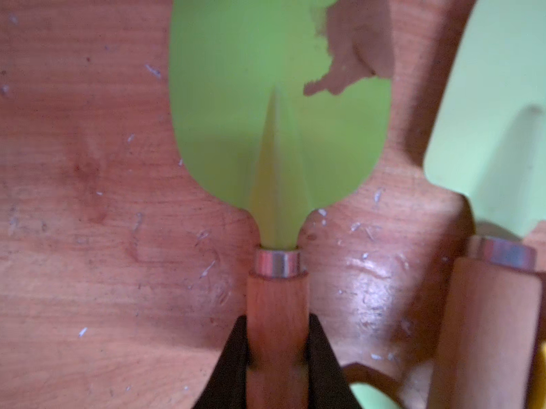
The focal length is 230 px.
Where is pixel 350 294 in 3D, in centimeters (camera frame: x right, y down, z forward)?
(3.2, 3.5, 9.5)

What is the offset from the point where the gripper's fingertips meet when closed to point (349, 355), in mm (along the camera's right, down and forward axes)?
(32, 13, 3)

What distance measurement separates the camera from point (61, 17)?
0.083 m

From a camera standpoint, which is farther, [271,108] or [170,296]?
[170,296]

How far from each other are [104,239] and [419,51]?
0.453 ft

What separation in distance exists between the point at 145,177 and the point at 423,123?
10.7 centimetres

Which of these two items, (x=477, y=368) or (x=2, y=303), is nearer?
(x=477, y=368)

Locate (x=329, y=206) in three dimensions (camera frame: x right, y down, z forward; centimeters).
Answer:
(2.2, 0.1, 8.9)

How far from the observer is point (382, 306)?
0.312ft

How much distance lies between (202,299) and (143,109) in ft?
0.248

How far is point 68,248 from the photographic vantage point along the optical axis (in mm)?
98

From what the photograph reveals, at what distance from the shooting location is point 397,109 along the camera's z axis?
8.2 cm

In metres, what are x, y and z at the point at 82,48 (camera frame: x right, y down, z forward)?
(-0.071, -0.055, 0.084)

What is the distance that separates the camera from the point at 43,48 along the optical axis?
0.085m

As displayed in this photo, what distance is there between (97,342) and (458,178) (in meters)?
0.163

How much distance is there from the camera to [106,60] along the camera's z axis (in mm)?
84

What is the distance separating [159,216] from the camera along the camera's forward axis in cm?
9.4

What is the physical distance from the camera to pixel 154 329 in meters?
0.103

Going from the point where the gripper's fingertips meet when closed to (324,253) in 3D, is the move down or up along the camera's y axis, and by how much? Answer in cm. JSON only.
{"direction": "up", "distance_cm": 2.9}

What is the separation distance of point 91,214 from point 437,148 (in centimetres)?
13.6

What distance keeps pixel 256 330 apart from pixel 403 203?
2.68 inches

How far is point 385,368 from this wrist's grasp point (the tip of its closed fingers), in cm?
5.1

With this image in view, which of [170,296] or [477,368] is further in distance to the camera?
[170,296]

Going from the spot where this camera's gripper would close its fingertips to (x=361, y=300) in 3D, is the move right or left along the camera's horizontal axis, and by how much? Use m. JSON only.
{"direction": "right", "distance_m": 0.036}

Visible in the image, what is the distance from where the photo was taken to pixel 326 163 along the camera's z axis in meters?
0.081
